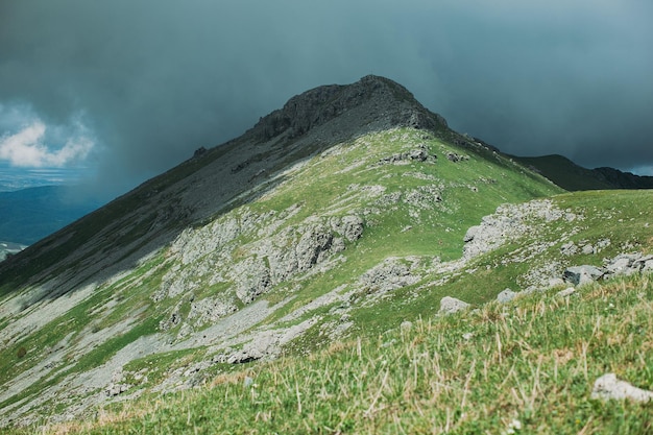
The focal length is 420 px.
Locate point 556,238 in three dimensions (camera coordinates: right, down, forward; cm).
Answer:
(2549, 231, 4669)

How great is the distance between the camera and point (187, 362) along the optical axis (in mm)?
58750

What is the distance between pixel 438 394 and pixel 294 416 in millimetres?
3012

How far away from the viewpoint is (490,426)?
6.92 m

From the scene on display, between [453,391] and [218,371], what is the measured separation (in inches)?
1749

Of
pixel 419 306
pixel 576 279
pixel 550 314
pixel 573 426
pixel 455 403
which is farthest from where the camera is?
pixel 419 306

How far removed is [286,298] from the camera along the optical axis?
78.4 meters

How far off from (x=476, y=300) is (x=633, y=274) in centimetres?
2457

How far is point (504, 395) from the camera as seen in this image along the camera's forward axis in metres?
7.74

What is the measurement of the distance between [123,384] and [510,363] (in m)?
66.9

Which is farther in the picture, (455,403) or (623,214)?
(623,214)

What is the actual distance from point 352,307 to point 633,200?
37.1 metres

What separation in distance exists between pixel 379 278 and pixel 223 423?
56850 millimetres

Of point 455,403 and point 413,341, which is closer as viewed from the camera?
point 455,403

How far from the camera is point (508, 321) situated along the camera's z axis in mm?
11953

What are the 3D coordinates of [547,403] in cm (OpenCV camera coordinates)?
(373, 314, 712)

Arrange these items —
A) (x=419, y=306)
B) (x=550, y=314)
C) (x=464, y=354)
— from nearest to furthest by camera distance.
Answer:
(x=464, y=354) < (x=550, y=314) < (x=419, y=306)

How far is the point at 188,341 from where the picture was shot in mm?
79312

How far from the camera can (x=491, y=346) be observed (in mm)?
10148

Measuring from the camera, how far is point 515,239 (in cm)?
5228

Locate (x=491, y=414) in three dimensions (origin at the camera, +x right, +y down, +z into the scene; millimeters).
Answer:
(2862, 3413, 7293)

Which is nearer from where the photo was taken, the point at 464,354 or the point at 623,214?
the point at 464,354

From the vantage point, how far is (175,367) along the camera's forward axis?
2322 inches
